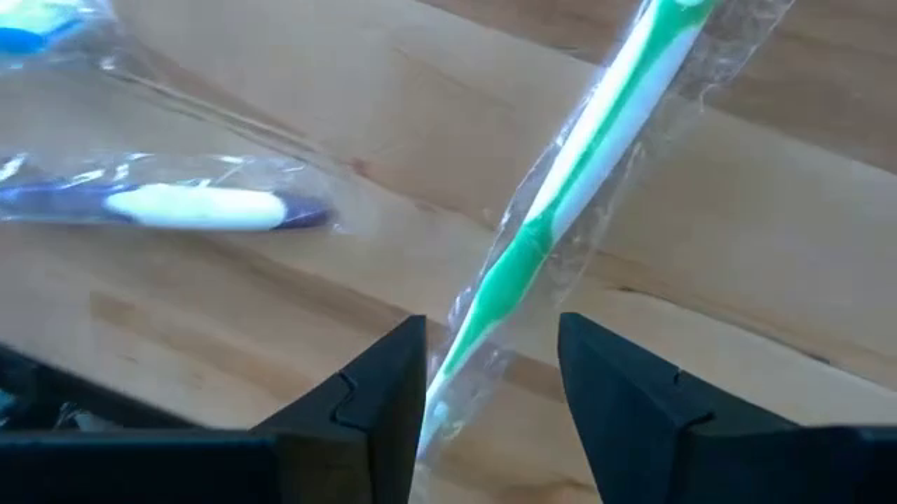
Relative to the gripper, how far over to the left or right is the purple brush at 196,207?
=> 9.1 centimetres to the left
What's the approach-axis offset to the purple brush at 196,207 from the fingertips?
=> 3.8 centimetres
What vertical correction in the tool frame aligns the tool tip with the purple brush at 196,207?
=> 2.0 centimetres up
